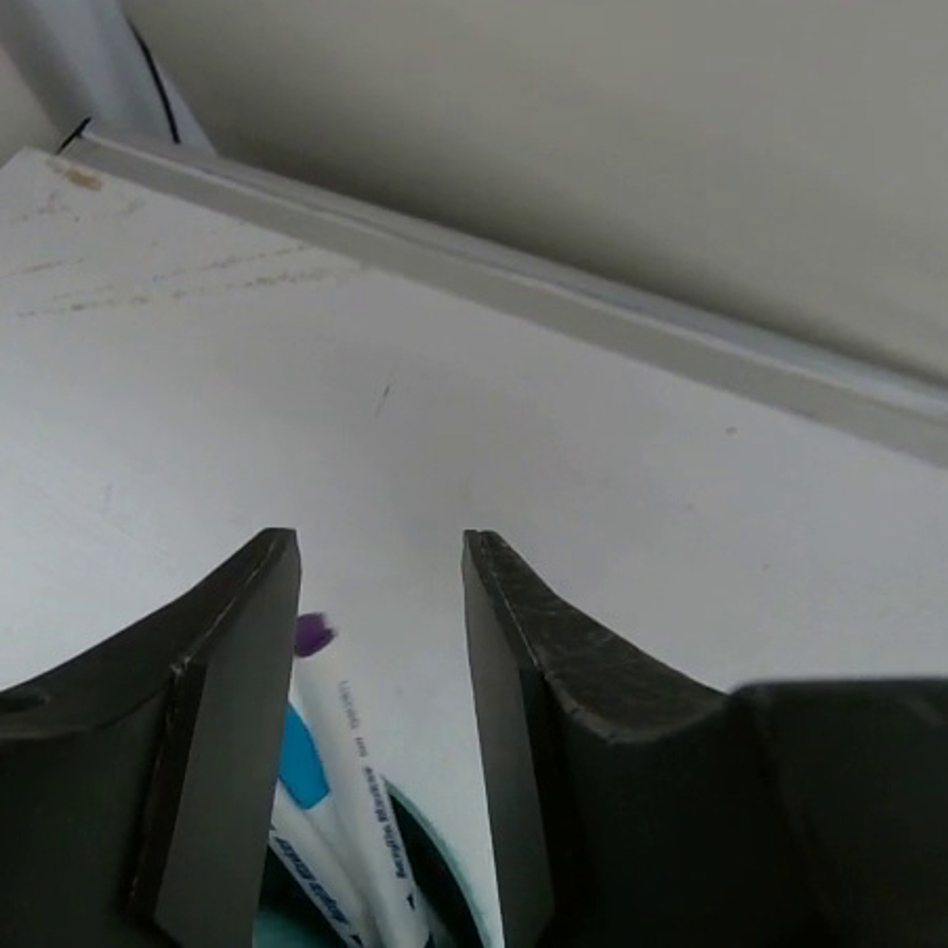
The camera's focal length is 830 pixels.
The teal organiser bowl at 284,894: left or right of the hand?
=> left
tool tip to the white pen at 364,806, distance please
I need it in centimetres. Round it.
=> 9
